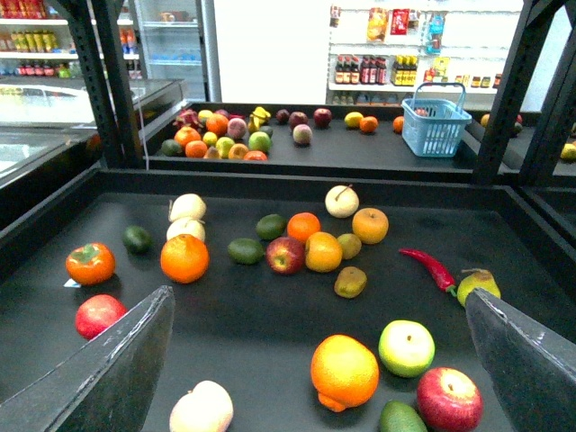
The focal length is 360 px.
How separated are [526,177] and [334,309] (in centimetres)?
79.0

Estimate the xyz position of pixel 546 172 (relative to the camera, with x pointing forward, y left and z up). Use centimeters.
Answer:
(103.5, -75.4, 14.0)

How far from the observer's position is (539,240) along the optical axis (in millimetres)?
835

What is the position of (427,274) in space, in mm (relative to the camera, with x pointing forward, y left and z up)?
(780, -303, -117)

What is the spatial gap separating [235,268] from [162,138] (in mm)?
925

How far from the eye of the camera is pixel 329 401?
0.495 metres

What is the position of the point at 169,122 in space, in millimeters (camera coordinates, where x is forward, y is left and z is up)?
(1569, 520, 428)

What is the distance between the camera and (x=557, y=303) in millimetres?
708

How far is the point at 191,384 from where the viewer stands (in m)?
0.547

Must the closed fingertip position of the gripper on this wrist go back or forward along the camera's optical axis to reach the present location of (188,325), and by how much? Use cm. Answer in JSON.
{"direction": "forward", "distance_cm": 54.8}

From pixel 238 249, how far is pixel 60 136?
0.756 metres

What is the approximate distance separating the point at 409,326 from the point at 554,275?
43.7cm

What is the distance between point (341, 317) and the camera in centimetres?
66.9

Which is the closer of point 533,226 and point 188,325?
point 188,325

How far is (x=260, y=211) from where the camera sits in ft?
3.311

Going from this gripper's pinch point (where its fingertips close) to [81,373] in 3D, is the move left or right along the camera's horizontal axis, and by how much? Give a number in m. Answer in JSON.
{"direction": "left", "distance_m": 0.047}

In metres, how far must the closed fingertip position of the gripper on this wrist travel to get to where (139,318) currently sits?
0.046

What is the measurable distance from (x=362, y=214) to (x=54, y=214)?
764 millimetres

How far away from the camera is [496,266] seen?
804 millimetres

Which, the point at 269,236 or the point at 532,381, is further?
the point at 269,236

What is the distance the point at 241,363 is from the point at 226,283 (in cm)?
20.2

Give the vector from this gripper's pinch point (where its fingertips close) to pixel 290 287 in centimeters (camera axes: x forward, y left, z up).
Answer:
(63.7, 0.3, -11.6)

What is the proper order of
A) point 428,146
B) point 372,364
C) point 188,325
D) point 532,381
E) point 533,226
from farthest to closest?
1. point 428,146
2. point 533,226
3. point 188,325
4. point 372,364
5. point 532,381

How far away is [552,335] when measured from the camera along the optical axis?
76 mm

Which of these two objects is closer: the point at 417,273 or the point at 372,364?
the point at 372,364

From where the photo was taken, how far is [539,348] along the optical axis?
74 mm

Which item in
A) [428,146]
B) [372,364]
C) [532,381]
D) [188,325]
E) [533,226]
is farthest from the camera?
[428,146]
